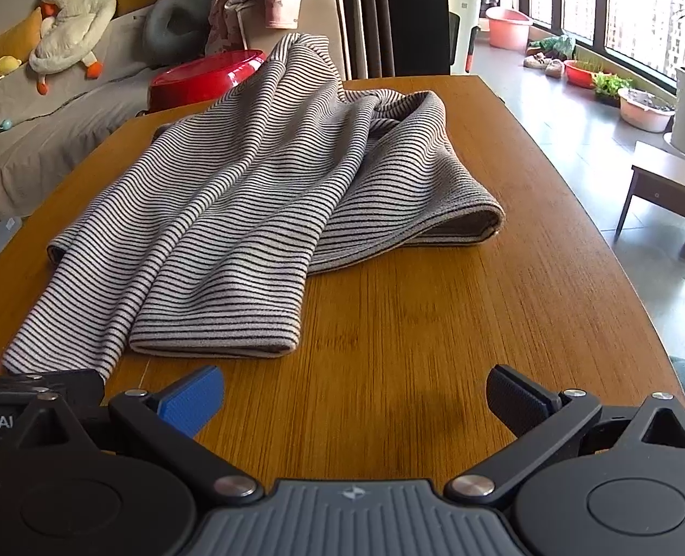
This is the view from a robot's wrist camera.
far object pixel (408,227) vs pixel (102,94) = pixel (102,94)
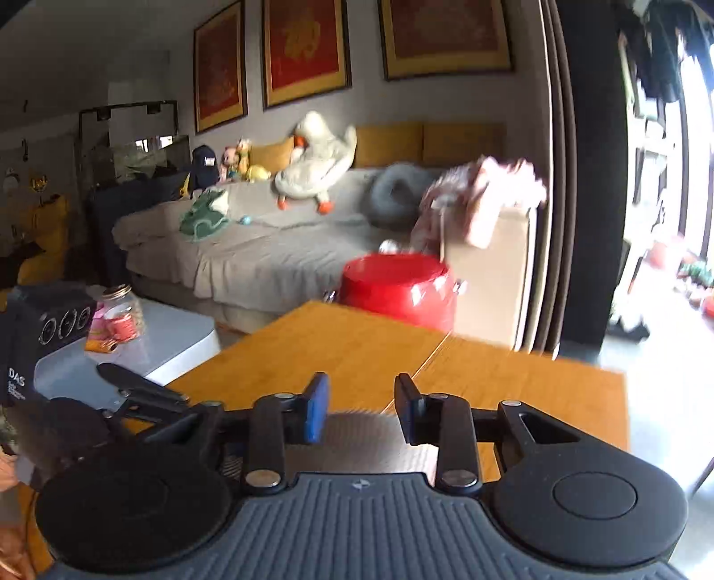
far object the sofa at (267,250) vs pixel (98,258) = pixel (98,258)
